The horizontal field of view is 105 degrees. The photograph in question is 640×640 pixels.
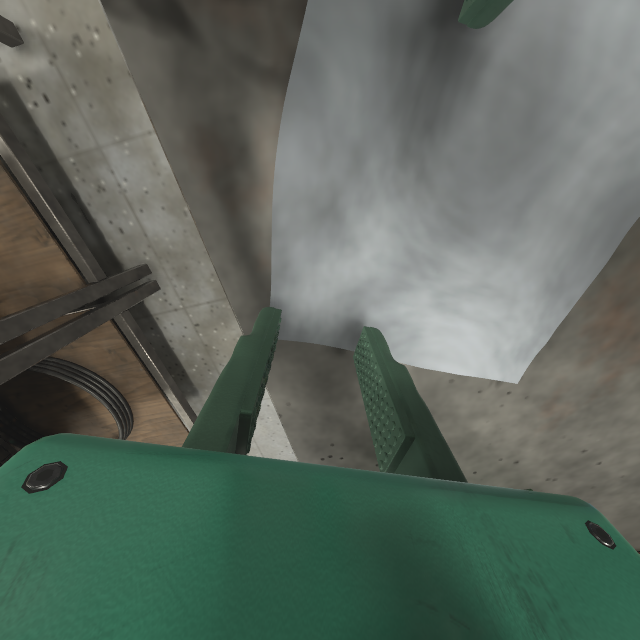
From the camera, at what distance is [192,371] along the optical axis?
1230 millimetres

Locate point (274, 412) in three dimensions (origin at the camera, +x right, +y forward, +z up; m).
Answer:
(-0.257, 1.369, -0.523)

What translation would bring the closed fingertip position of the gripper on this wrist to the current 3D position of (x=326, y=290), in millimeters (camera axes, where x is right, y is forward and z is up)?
(5, 0, 21)

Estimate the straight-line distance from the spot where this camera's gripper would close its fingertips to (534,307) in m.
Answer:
0.14

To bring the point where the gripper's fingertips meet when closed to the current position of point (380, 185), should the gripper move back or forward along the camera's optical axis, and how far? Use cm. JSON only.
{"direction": "back", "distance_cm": 2.5}

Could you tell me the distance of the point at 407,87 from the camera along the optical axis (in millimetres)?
105

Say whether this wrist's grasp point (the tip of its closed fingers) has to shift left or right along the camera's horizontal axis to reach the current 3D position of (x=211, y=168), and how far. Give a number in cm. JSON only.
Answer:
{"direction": "left", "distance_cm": 5.2}

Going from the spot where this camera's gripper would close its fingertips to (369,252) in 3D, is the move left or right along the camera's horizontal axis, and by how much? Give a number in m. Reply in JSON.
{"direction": "right", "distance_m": 0.028}

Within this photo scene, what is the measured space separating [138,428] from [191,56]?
4.389ft

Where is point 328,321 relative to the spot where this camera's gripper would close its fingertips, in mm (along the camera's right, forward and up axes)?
(6, 9, 2)

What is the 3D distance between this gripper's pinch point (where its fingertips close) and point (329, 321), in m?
0.01

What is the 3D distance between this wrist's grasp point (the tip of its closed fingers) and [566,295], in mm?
154

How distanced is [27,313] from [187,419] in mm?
663

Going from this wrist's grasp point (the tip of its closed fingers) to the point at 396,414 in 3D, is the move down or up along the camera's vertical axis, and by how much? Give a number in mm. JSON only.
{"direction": "down", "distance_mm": 28}

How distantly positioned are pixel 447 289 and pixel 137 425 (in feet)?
4.38

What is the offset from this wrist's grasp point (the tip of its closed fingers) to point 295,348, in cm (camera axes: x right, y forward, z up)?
(-1.6, 2.0, -1.6)

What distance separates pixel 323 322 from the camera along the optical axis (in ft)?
0.51

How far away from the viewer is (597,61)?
0.335ft

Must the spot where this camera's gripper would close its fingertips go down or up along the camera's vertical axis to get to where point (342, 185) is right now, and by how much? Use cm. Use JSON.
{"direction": "up", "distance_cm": 7.1}

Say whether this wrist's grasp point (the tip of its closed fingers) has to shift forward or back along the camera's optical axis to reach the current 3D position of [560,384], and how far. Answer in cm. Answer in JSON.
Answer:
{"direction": "forward", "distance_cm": 3.8}
